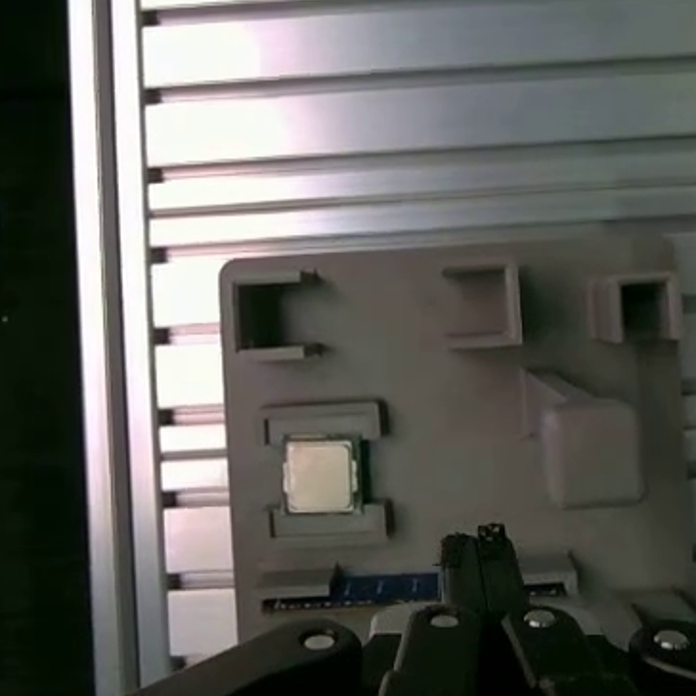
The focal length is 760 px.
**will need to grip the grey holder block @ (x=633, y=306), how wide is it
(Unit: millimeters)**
43 mm

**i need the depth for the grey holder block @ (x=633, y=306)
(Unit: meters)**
0.35 m

